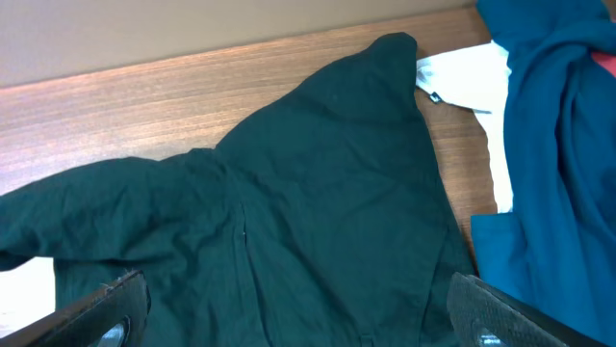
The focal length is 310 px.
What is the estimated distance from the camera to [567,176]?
1.103ft

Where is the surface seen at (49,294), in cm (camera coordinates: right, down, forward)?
(-32.1, 15.3, 38.8)

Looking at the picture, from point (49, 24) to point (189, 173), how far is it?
32.5cm

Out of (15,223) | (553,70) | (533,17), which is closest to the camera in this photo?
(15,223)

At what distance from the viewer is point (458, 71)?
459 millimetres

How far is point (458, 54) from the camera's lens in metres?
0.480

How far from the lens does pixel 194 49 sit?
545 mm

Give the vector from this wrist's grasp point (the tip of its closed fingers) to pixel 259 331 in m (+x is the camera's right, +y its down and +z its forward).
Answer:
(-0.050, 0.140, 0.248)

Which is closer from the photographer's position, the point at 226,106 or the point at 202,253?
the point at 202,253

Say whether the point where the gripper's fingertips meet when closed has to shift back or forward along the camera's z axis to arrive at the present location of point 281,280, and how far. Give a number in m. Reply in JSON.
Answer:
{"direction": "forward", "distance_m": 0.268}

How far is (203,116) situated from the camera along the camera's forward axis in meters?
0.488

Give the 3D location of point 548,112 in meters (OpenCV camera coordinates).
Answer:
(0.272, -0.067, 0.346)

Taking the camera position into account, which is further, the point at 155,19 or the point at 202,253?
the point at 155,19

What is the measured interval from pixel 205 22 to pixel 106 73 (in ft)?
0.699

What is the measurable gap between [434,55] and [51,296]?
24.95 inches

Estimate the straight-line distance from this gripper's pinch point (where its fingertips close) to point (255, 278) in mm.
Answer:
292

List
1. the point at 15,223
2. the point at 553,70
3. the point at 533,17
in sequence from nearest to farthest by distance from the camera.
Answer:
the point at 15,223, the point at 553,70, the point at 533,17

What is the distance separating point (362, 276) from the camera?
0.354 meters

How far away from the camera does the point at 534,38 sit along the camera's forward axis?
43.4 cm

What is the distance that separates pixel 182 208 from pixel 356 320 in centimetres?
24.8

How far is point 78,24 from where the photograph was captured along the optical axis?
47.2 centimetres

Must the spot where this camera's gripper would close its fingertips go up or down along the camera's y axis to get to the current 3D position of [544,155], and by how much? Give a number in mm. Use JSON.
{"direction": "up", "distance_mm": 53}

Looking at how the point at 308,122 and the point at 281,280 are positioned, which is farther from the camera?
the point at 308,122

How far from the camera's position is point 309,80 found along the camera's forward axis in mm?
473

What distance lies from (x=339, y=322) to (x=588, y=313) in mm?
227

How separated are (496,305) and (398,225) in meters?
0.306

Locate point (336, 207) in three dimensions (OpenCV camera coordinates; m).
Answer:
(0.039, 0.044, 0.391)
